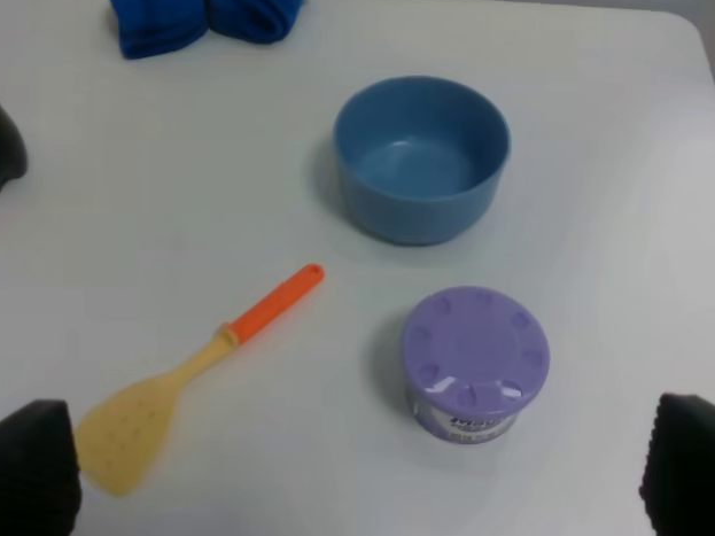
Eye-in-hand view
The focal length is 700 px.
[INFO] farther target (the blue bowl at pixel (421, 155), the yellow spatula at pixel (196, 365)): the blue bowl
[INFO] pixel (116, 44) distance from lens: 58.7 centimetres
[INFO] measured depth of the purple-lidded can at pixel (473, 363): 35.1 centimetres
[INFO] depth at pixel (169, 119): 53.3 centimetres
[INFO] pixel (613, 152)/pixel (490, 416) farther from lens: pixel (613, 152)
[INFO] the purple-lidded can at pixel (473, 363) to the yellow spatula at pixel (196, 365) straight line: 16.0 centimetres
